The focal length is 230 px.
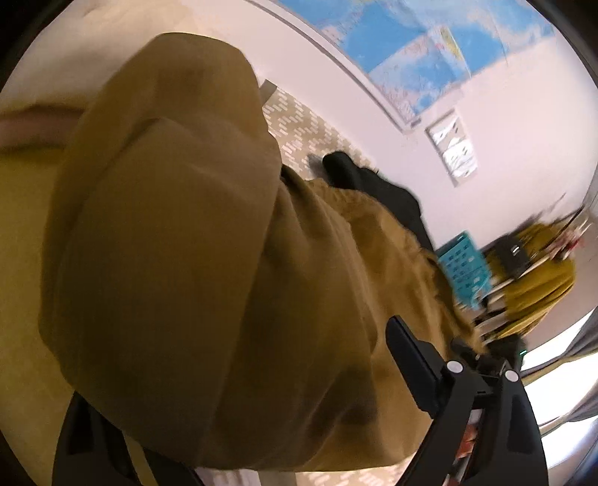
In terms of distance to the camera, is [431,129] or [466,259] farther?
[466,259]

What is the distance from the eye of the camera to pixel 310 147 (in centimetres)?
37.1

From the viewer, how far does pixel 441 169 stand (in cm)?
46.3

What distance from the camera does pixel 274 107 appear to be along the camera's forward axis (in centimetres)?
30.0

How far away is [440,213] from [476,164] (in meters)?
0.211

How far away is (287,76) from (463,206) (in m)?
0.659

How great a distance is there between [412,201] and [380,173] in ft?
0.351

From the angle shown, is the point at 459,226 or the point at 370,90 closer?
the point at 370,90

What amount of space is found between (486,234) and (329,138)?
0.937 meters

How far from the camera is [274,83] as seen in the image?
278 millimetres

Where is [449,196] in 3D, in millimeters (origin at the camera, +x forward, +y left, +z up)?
(558, -451, 176)

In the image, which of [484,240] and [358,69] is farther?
[484,240]

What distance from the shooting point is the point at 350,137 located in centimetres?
38.3

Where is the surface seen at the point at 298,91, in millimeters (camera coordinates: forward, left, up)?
(294, 1, 261)

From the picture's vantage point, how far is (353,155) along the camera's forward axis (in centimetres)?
40.4

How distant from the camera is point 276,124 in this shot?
12.69 inches

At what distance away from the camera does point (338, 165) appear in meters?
0.280

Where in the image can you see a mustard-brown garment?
(179, 243)

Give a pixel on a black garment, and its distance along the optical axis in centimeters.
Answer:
(373,186), 32.1 centimeters
